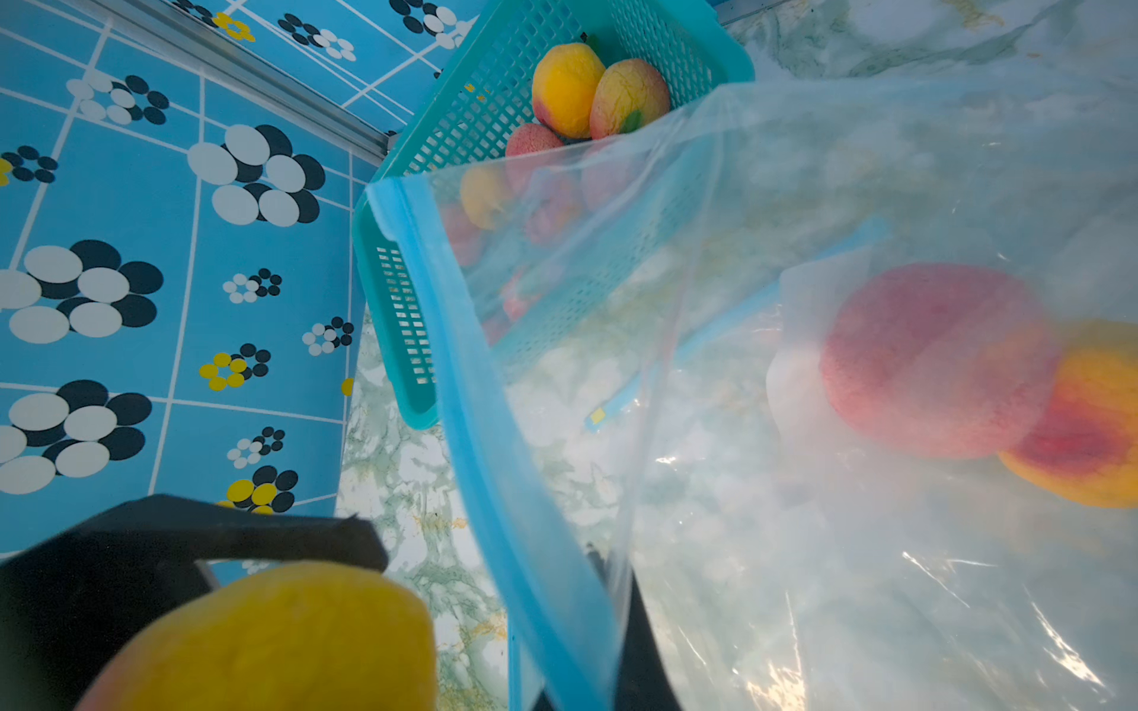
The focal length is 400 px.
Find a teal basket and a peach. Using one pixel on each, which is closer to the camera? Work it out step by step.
Teal basket: pixel (670, 33), depth: about 27.0 cm
Peach: pixel (634, 97), depth: about 31.3 cm
Comparison: 27.0 < 31.3
Closer to the camera: teal basket
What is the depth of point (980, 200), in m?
0.237
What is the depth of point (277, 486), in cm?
57.0
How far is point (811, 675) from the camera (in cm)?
24.9
